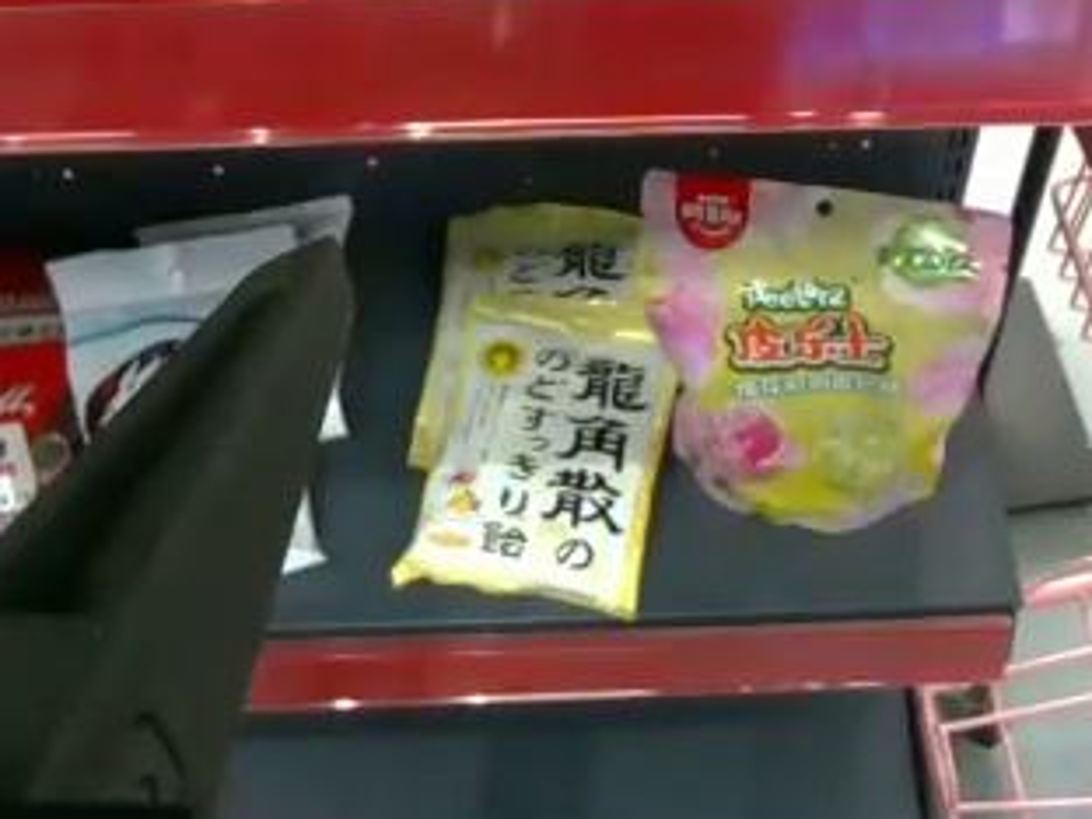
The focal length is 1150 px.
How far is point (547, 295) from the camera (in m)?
0.701
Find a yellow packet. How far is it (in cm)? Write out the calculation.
Pixel: (547, 470)
Edge pixels: (445, 437), (655, 474)
Size in the image = √((655 − 445)² + (474 − 437)²) = 213 px
True size ≈ 11.9 cm
Depth = focal length × true size ÷ size in the image = 1150 × 11.9 ÷ 213 = 64.2 cm
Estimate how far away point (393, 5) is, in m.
0.273
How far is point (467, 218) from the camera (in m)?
0.751
